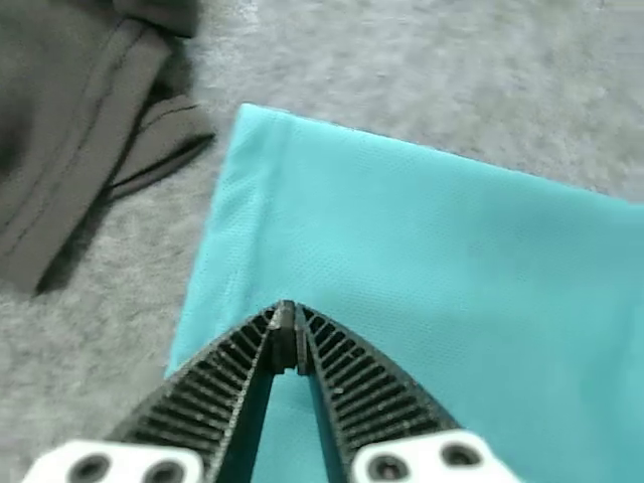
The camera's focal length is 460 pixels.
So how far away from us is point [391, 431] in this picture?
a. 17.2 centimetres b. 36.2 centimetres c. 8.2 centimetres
c

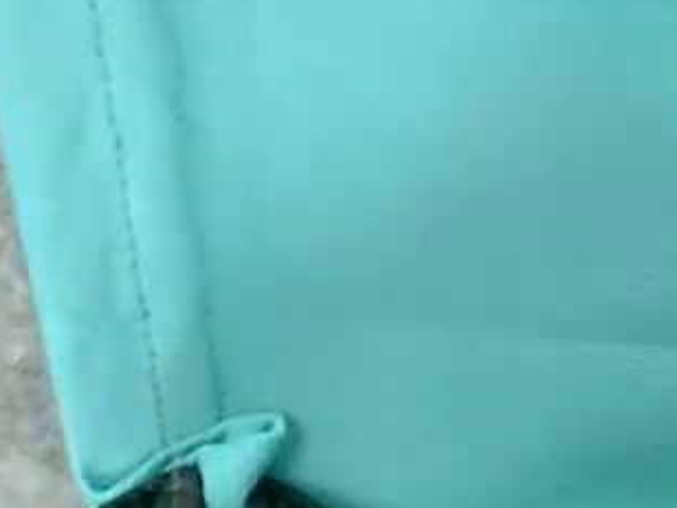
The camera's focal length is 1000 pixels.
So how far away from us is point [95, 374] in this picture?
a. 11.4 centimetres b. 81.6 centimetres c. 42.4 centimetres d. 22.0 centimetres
a

